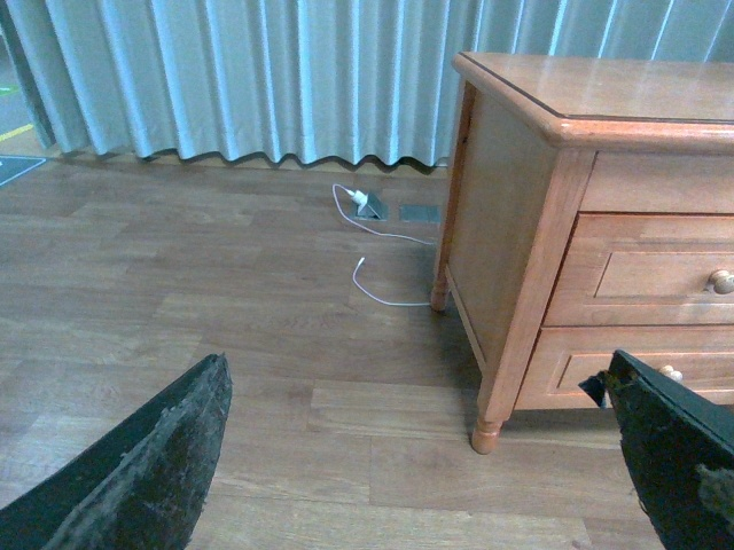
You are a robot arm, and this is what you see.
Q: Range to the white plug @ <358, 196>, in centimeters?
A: 142.1cm, roughly.
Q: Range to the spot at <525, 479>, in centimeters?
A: 66.7cm, roughly.
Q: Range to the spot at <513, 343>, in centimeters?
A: 54.6cm, roughly.
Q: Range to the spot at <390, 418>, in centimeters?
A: 75.8cm, roughly.
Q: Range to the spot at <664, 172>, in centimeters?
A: 42.6cm, roughly.
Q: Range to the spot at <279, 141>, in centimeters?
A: 164.2cm, roughly.
